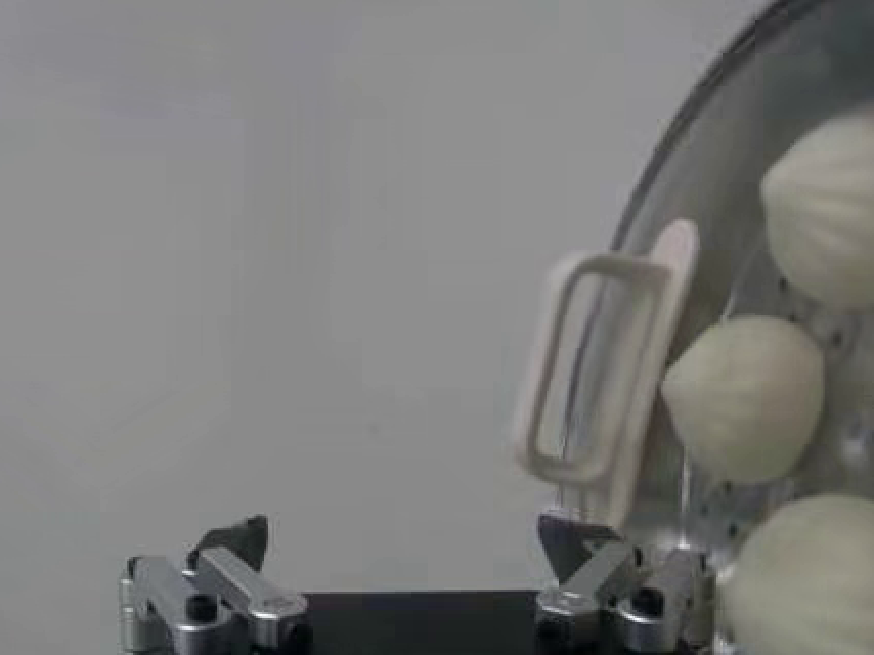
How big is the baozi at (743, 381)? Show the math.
Real size ≈ 7.5 cm
Opposite edges: (743, 316), (743, 484)
Size in the image = 484 − 316 = 168 px
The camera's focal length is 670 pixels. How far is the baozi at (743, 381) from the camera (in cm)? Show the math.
Depth = focal length × real size ÷ size in the image = 670 × 7.5 ÷ 168 = 29.9 cm
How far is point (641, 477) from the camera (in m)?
0.372
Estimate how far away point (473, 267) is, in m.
0.591
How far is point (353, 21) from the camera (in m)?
0.578
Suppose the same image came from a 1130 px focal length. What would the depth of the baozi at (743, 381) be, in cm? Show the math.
Depth = focal length × real size ÷ size in the image = 1130 × 7.5 ÷ 168 = 50.4 cm
